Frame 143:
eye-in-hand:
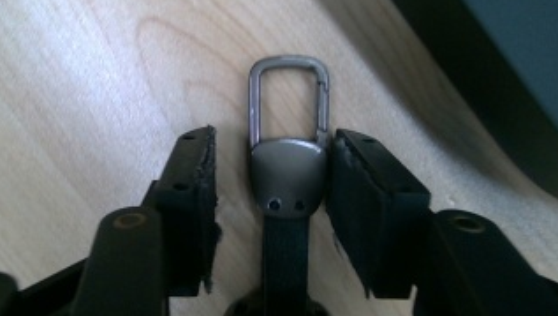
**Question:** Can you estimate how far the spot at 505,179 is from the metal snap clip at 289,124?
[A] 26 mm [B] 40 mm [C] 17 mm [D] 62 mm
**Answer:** [D]

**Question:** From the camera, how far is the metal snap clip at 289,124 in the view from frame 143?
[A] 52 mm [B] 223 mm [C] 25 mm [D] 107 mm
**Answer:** [D]

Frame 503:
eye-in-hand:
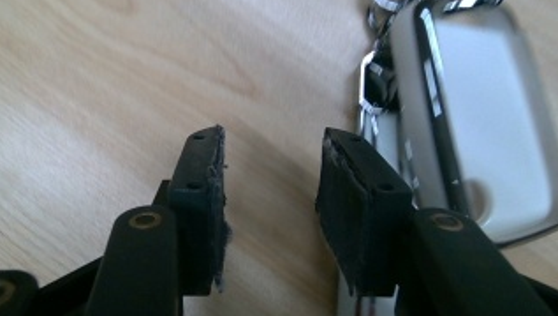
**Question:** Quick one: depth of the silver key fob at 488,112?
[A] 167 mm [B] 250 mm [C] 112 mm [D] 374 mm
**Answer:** [C]

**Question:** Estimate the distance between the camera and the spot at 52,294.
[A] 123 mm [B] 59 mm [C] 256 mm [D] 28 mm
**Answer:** [B]

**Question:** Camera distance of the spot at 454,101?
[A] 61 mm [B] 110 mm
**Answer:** [B]

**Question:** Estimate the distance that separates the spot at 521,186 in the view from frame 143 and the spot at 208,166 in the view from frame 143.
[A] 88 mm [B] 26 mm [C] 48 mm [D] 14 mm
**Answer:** [A]

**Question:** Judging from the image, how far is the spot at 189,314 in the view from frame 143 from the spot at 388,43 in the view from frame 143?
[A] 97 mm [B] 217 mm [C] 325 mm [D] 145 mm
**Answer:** [A]

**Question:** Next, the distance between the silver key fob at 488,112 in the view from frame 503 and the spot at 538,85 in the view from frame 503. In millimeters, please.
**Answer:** 20 mm.

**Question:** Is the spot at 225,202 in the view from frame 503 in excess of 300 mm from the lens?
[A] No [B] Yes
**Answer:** [A]

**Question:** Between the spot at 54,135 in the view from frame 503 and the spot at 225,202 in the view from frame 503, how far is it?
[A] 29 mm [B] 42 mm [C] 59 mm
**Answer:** [C]

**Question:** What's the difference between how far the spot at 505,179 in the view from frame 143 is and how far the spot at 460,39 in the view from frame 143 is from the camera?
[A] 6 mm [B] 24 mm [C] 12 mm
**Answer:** [B]

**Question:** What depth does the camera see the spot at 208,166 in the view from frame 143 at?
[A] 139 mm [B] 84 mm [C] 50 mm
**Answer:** [B]

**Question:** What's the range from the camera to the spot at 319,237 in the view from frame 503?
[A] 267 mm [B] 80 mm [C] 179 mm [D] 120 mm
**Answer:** [D]

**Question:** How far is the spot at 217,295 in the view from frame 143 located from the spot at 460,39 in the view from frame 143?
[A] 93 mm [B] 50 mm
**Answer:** [A]

